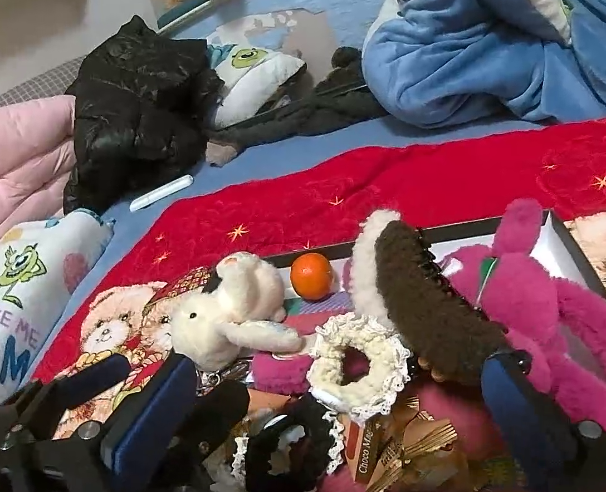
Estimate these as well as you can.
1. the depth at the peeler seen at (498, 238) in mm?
Not in view
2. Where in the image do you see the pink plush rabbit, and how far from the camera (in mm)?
(551, 325), 138 mm
